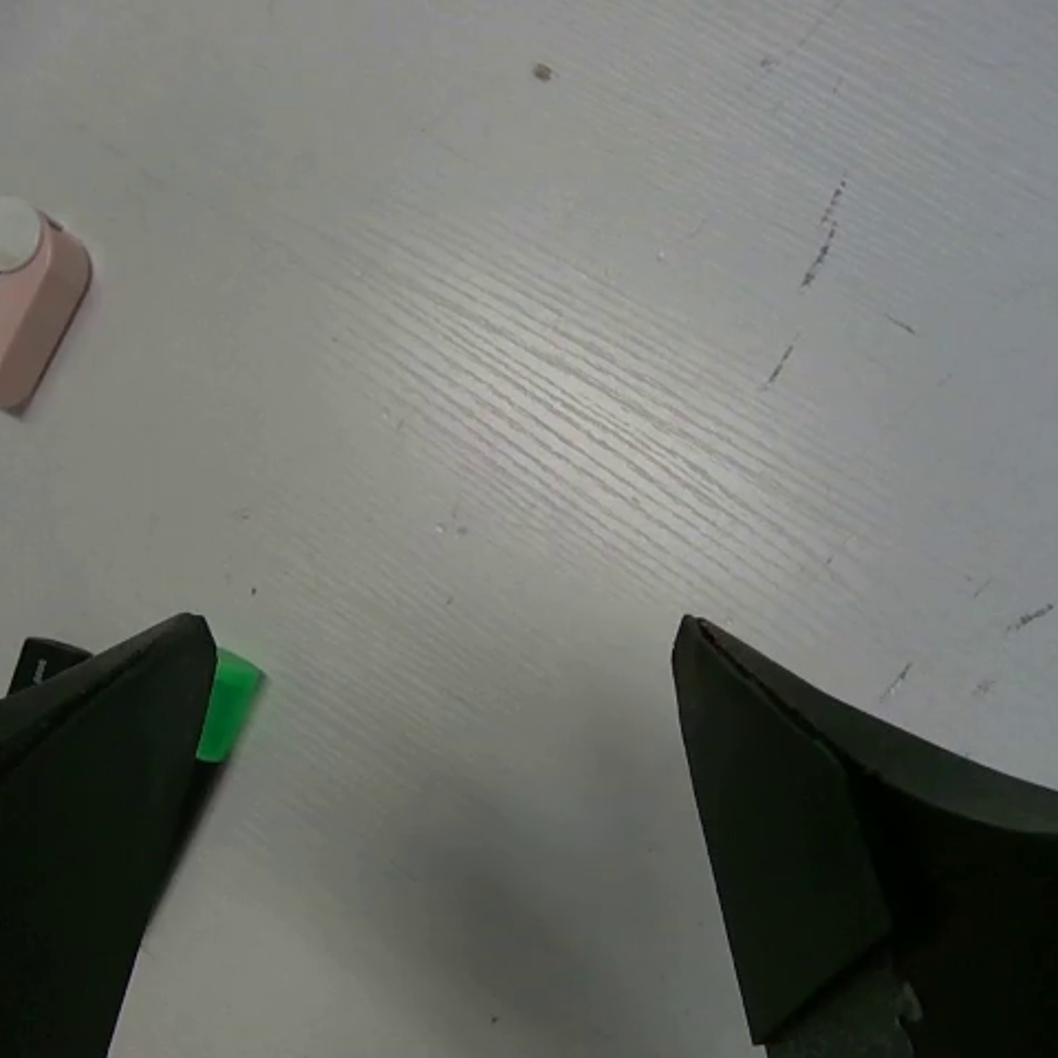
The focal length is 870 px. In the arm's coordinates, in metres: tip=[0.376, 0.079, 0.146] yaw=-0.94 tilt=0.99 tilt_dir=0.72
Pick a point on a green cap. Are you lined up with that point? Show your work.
Green cap: at (232, 706)
Going straight down, the gripper lands at: (517, 633)
Gap right in the image ≈ -0.092 m
Gap up in the image ≈ -0.024 m
Image right, in the arm's axes = (cos(yaw), sin(yaw)) = (cos(-0.94), sin(-0.94)) = (0.590, -0.808)
Image up, in the arm's axes = (-sin(yaw), cos(yaw)) = (0.808, 0.590)
Move = gap right · image right + gap up · image up = -0.092 · (0.590, -0.808) + (-0.024) · (0.808, 0.590) = (-0.074, 0.060) m
New position = tip + move = (0.376, 0.079) + (-0.074, 0.060) = (0.302, 0.139) m
Length of the move = √((-0.074)² + 0.060²) = 0.095 m
Lined up (within 0.02 m)? 0.095 ≥ 0.02, so no
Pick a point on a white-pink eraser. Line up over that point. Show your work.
White-pink eraser: at (1, 305)
Going straight down, the gripper lands at: (517, 633)
Gap right in the image ≈ -0.172 m
Gap up in the image ≈ 0.108 m
Image right, in the arm's axes = (cos(yaw), sin(yaw)) = (cos(-0.94), sin(-0.94)) = (0.590, -0.808)
Image up, in the arm's axes = (-sin(yaw), cos(yaw)) = (0.808, 0.590)
Move = gap right · image right + gap up · image up = -0.172 · (0.590, -0.808) + 0.108 · (0.808, 0.590) = (-0.014, 0.203) m
New position = tip + move = (0.376, 0.079) + (-0.014, 0.203) = (0.362, 0.282) m
Length of the move = √((-0.014)² + 0.203²) = 0.203 m
Lined up before the move (within 0.02 m)? 0.203 ≥ 0.02, so no
